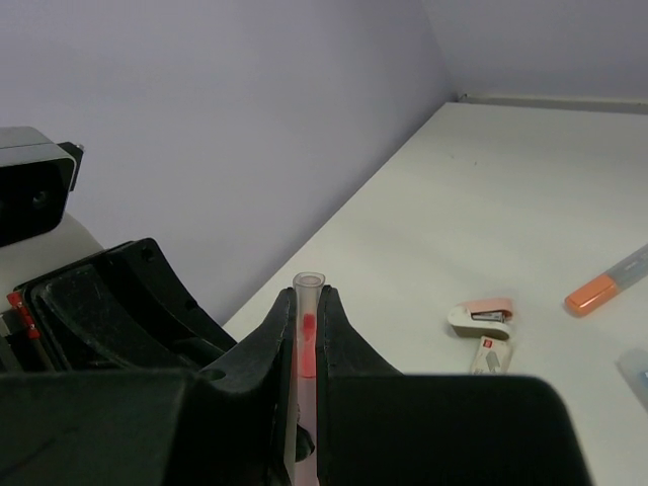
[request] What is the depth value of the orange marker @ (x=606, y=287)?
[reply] Seen from the camera, the orange marker @ (x=606, y=287) lies at a depth of 37.7 cm.
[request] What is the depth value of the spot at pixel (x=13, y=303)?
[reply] Seen from the camera, the spot at pixel (x=13, y=303) lies at a depth of 15.5 cm.
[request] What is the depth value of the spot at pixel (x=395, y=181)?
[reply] Seen from the camera, the spot at pixel (x=395, y=181) lies at a depth of 69.8 cm.
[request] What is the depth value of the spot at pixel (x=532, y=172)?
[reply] Seen from the camera, the spot at pixel (x=532, y=172) lies at a depth of 54.3 cm.
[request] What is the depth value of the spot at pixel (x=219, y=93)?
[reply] Seen from the camera, the spot at pixel (x=219, y=93) lies at a depth of 59.8 cm.
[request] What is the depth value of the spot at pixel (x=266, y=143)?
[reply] Seen from the camera, the spot at pixel (x=266, y=143) lies at a depth of 66.0 cm.
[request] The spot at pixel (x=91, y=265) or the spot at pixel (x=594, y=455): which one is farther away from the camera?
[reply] Of the spot at pixel (x=91, y=265) and the spot at pixel (x=594, y=455), the more remote from the camera is the spot at pixel (x=594, y=455).
